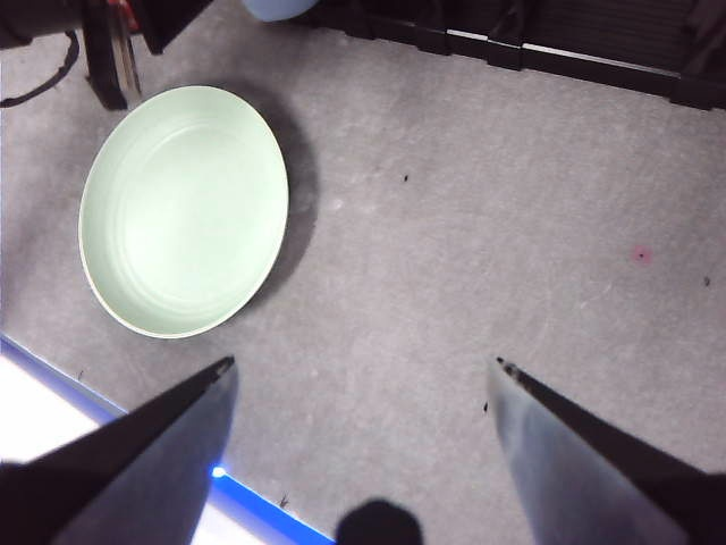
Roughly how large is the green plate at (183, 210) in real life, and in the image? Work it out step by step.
Actual span ~ 20.0 cm
Edges: (183, 86), (183, 337)
Span in pixels = 337 - 86 = 251 px
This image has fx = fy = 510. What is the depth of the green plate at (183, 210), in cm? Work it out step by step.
Depth = focal length * actual span / span in pixels = 510 * 20.0 / 251 = 40.6 cm
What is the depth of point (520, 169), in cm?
33.9
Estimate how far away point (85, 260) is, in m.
0.429
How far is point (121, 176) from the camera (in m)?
0.441
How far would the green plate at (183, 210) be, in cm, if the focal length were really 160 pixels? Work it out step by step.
Depth = focal length * actual span / span in pixels = 160 * 20.0 / 251 = 12.7 cm
